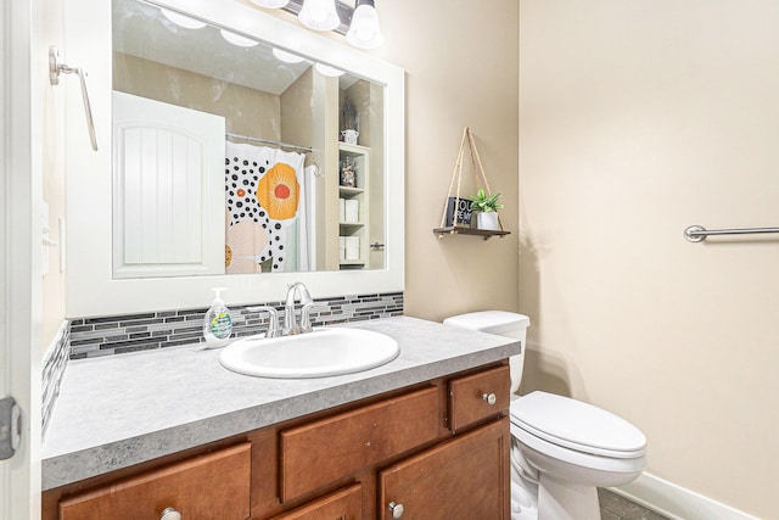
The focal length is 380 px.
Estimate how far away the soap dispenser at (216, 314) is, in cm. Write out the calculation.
Edge pixels: (219, 287), (216, 348)
Real size ~ 16.7 cm
Apparent size = sqrt((219 - 216)**2 + (348 - 287)**2) = 61 px
Depth = focal length * real size / apparent size = 380 * 16.7 / 61 = 104.0 cm
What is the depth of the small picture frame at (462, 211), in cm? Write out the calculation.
Edge pixels: (451, 196), (451, 226)
Real size ~ 13.7 cm
Apparent size = 226 - 196 = 30 px
Depth = focal length * real size / apparent size = 380 * 13.7 / 30 = 173.5 cm
